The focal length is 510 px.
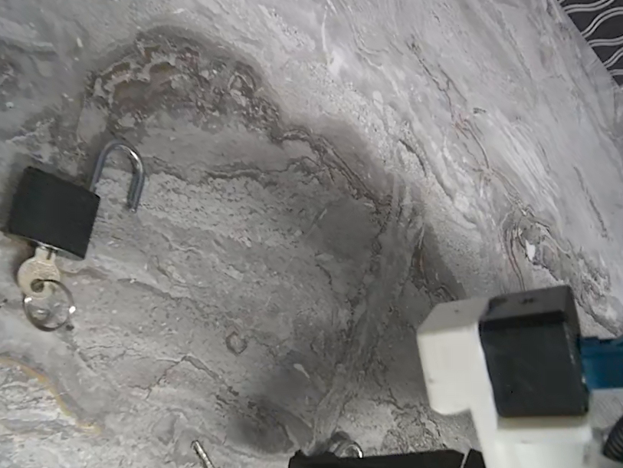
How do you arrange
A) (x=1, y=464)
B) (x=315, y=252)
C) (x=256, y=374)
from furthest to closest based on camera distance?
(x=315, y=252)
(x=256, y=374)
(x=1, y=464)

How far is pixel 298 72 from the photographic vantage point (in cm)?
33.8

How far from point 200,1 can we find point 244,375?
194 millimetres

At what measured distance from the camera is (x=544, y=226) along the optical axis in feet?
1.86

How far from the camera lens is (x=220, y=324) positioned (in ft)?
0.89

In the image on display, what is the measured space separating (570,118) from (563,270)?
0.18 metres

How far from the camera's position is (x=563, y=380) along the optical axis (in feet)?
0.47

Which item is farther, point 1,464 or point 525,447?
point 1,464

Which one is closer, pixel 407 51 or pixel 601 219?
pixel 407 51

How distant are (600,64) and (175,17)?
67.2cm

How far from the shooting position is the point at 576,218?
24.80 inches

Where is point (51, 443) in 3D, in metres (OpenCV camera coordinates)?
(-0.111, 0.083, 0.207)

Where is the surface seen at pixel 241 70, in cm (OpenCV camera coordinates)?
(-4.2, -8.7, 30.6)

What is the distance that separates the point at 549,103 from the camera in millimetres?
613

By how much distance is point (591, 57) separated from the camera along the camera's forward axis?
28.64 inches

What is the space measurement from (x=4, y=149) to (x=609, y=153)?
29.81 inches

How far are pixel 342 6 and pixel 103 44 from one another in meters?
0.19

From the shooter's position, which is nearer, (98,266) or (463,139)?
(98,266)

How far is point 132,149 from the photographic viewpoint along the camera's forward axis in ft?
0.81

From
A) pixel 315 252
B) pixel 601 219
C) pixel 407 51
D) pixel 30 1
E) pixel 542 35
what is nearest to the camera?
pixel 30 1

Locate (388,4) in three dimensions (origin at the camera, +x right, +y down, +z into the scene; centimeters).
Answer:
(5.7, -16.2, 41.6)

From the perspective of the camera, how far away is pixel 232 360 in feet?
0.90

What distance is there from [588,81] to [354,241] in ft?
1.71
